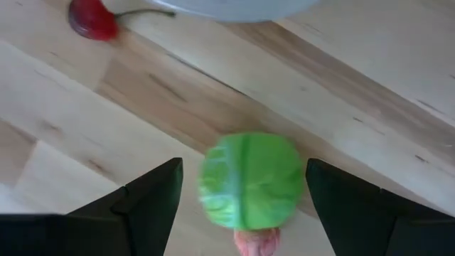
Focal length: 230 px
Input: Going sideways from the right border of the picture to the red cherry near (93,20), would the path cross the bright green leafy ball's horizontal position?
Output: yes
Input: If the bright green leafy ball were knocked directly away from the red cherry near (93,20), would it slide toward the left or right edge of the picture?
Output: right
